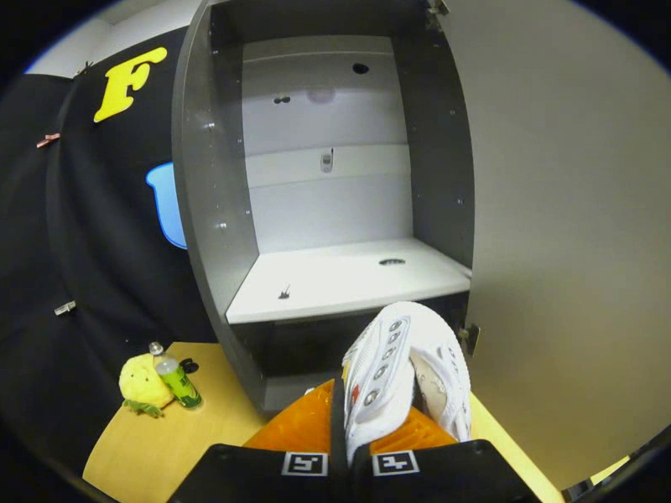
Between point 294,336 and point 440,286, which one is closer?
point 440,286

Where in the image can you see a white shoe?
(397,371)

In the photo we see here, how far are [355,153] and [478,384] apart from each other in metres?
0.536

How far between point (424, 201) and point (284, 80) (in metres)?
0.419

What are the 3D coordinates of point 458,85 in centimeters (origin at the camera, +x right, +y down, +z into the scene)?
(16.5, -27.2, 28.8)

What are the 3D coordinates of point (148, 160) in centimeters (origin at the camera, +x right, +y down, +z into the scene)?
(-50.9, -29.0, 58.2)

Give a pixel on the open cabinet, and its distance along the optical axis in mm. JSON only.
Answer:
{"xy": [345, 279], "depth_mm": 375}

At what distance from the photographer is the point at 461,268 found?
1.247ft

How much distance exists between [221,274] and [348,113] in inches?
17.40

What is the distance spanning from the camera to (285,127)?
0.505m

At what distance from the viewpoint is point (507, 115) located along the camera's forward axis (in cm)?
21.2

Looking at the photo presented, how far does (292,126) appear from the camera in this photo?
1.656ft

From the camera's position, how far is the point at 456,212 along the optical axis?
39.6 centimetres

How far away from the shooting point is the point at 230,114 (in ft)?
1.290

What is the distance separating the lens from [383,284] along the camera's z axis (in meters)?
0.346

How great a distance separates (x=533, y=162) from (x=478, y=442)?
10.40 inches

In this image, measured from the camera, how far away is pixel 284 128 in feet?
1.656

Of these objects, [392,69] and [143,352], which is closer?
[392,69]

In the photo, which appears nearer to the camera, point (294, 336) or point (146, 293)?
point (294, 336)
